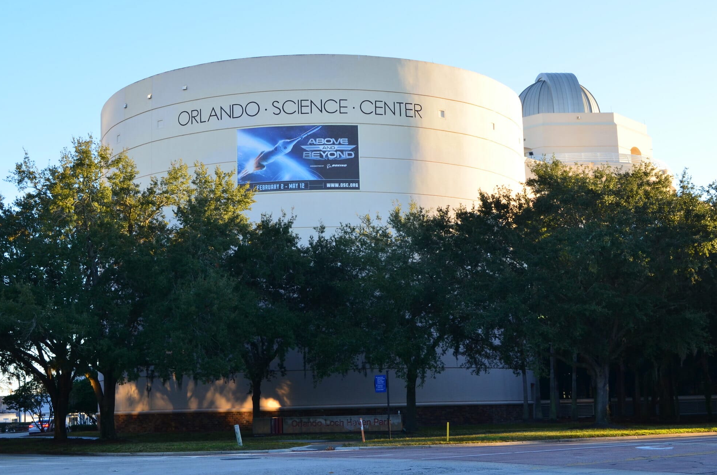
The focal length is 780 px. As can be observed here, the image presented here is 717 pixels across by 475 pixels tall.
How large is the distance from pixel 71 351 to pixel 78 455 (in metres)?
6.65

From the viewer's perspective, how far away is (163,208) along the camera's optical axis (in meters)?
53.2

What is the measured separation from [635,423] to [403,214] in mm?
19729

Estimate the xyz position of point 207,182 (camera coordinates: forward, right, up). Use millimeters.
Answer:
(39637, -7622, 2792)

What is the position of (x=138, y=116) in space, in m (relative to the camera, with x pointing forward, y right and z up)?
(57.48, -16.17, 8.92)

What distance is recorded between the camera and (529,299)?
35.3m

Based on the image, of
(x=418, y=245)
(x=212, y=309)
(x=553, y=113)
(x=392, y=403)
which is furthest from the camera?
(x=553, y=113)

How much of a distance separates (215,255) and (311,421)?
34.1 feet

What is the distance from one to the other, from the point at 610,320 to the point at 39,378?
1144 inches

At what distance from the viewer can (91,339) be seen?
111 ft

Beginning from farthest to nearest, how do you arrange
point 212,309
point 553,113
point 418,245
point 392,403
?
point 553,113
point 392,403
point 418,245
point 212,309

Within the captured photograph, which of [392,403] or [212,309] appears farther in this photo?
[392,403]

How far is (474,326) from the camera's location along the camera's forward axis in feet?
116

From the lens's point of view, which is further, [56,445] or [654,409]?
[654,409]

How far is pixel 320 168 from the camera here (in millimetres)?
51915

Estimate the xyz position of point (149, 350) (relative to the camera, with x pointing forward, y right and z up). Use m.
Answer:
(34.86, -9.31, -5.02)

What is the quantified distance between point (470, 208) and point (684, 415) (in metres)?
23.4

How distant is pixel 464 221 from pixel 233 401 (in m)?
20.9

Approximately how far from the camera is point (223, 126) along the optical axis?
2104 inches

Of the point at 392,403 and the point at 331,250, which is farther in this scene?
the point at 392,403

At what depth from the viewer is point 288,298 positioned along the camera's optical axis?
41453 millimetres

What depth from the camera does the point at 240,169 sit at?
52.2 metres

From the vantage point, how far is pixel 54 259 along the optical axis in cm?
3430
